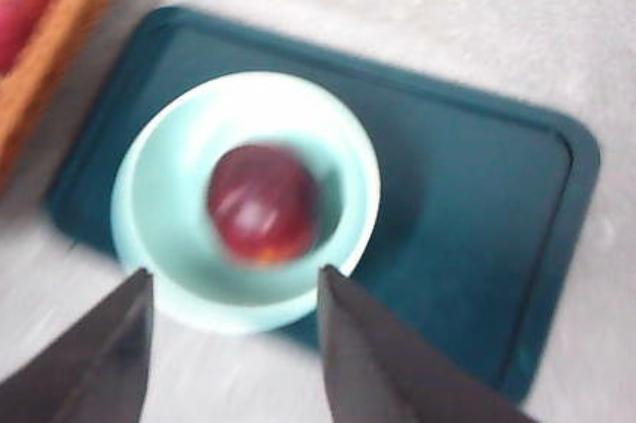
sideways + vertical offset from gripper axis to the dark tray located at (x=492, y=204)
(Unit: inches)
In the tool frame, pointing the fingers straight at the dark tray located at (x=492, y=204) calls for a shift of 5.1 inches right and 3.4 inches down.
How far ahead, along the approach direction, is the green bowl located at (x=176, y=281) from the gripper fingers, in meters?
0.162 meters in the pointing direction.
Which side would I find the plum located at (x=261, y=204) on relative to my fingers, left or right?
Looks like right.
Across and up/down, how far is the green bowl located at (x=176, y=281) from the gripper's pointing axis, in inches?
It's 1.0 inches left and 4.2 inches down in the gripper's frame.
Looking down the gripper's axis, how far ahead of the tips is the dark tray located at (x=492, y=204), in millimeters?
Around 196 millimeters forward.
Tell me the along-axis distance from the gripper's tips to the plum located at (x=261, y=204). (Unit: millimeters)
167 millimeters or so.
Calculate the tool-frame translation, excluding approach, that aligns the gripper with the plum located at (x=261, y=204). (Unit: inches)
The sideways and vertical offset from the gripper's axis to the plum located at (x=261, y=204) is 0.5 inches right and 2.8 inches down.
